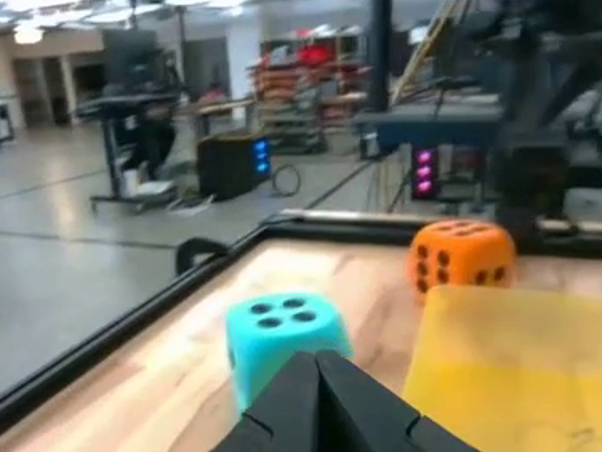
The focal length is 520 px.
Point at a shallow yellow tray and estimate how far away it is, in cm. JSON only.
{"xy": [593, 388], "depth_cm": 40.2}
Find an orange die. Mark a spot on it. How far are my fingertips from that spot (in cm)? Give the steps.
Where the fingertips would meet: pixel (316, 370), depth ≈ 11.0 cm
Orange die: pixel (461, 249), depth ≈ 51.4 cm
Forward = object depth − fingertip depth = 51.4 − 11.0 = 40.4 cm
Right of the fingertips ≈ 18.1 cm
Down from the fingertips ≈ -4.9 cm
Straight-line distance = √(forward² + right² + down²) = √(40.4² + 18.1² + (-4.9)²) = 44.5 cm
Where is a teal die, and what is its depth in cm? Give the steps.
Pixel: (280, 324)
Edge pixels: (231, 362), (336, 309)
Size in the image = √((336 − 231)² + (362 − 309)²) = 118 px
Real size ≈ 8.4 cm
Distance from the camera = focal length × real size / size in the image = 520 × 8.4 / 118 = 37.0 cm
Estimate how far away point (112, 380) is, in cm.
46.1
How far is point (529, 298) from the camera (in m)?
0.42
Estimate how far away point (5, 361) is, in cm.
236.6
